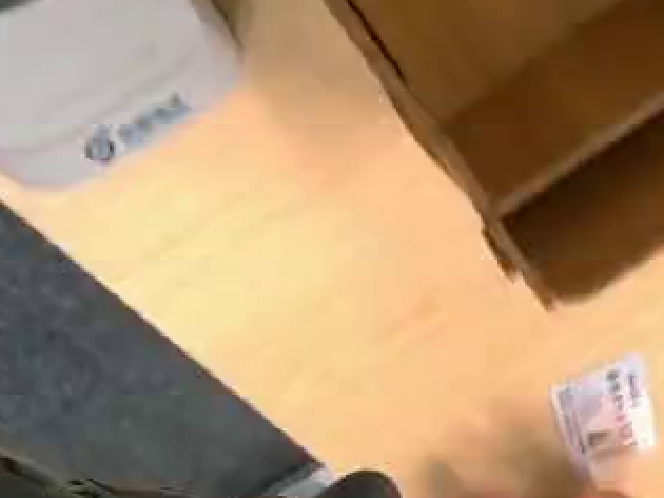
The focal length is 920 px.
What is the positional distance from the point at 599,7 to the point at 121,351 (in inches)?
42.40

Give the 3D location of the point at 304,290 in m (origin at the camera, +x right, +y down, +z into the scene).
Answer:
(-0.010, 0.018, 0.404)

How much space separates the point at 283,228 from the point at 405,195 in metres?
0.052

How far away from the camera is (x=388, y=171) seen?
1.243 feet

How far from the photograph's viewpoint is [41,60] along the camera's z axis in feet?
0.989

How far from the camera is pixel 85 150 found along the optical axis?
0.321m

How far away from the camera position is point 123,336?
1255mm

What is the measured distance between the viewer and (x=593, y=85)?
0.253 m

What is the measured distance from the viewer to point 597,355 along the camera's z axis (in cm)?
46.0

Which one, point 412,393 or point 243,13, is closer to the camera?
point 243,13

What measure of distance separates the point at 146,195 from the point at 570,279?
180mm

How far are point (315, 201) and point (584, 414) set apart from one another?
0.207m

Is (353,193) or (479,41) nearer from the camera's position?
(479,41)

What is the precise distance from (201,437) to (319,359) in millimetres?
1020

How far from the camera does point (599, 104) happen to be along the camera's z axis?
0.245 m

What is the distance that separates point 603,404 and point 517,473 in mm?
64

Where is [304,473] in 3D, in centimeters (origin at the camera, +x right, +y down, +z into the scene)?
(-4.2, 36.9, 150.4)

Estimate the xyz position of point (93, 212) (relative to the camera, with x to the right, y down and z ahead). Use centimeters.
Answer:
(-8.7, -1.3, 36.5)

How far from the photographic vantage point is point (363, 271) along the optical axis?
40.4cm

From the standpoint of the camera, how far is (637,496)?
53.1 cm

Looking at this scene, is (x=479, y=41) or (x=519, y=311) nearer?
(x=479, y=41)
